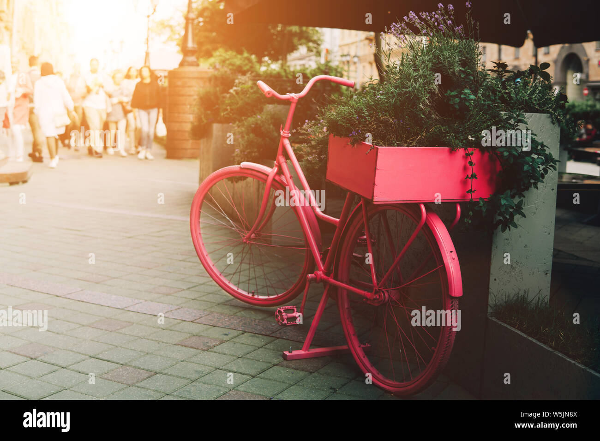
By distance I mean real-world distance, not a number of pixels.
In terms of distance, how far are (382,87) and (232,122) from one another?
5.28 m

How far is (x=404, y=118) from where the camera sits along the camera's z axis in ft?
9.94

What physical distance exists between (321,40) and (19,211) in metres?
35.9

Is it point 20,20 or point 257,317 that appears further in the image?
point 20,20

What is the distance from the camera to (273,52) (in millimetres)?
39938

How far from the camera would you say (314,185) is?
16.6 feet

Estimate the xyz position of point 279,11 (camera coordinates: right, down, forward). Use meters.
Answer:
(-0.21, -2.11, 6.56)

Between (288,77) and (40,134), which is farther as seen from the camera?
(40,134)

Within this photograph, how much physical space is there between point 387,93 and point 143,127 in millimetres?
13570

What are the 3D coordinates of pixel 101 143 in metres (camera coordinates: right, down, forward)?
(-5.00, -1.93, 16.33)

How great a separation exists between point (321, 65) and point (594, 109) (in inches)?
965

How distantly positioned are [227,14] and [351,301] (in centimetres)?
360

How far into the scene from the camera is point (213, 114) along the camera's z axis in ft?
30.5

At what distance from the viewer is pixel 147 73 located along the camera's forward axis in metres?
15.8

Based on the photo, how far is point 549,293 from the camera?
132 inches

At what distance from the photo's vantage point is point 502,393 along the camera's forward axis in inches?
120

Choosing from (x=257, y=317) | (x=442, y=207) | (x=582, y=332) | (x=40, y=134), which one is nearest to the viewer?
(x=582, y=332)

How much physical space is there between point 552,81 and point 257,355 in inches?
87.7

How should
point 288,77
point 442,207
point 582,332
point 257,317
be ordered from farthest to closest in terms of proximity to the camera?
point 288,77 > point 257,317 > point 442,207 > point 582,332

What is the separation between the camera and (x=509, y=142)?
9.83ft

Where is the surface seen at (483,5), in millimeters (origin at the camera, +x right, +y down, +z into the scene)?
(1695, -1994, 6012)

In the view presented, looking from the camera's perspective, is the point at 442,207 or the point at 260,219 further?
the point at 260,219

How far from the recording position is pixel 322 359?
3768 mm
